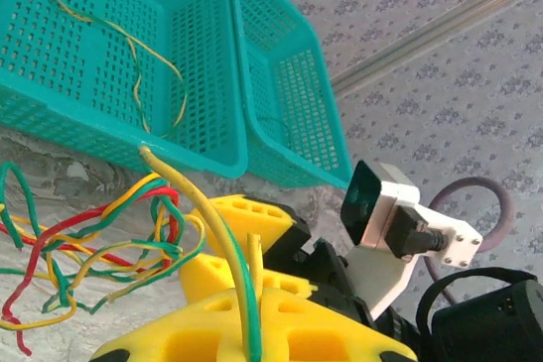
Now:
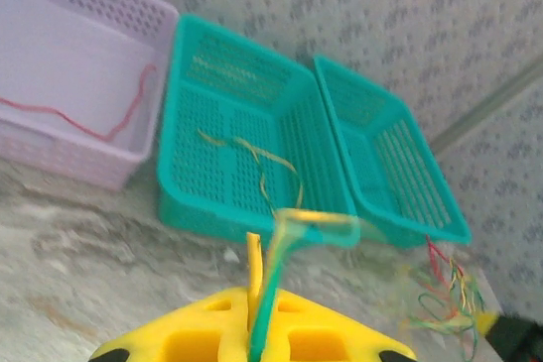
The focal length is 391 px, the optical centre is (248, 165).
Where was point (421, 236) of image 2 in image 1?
[308, 176]
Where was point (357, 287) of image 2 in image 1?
hidden
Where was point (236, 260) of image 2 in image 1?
[85, 178]
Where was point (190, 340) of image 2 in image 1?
on the gripper
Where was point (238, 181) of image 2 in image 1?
[105, 77]
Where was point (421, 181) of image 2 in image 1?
[316, 120]
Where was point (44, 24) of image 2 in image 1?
out of view
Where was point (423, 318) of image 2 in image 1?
hidden
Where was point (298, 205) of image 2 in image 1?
[177, 122]
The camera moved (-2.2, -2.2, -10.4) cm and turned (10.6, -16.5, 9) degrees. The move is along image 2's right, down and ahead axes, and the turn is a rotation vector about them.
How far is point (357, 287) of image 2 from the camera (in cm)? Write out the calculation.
Same point in image 1: hidden, so can't triangulate
Estimated depth: about 57.4 cm
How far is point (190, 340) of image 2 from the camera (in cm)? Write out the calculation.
Same point in image 1: it moves with the camera, so can't triangulate
Estimated depth: about 7.2 cm
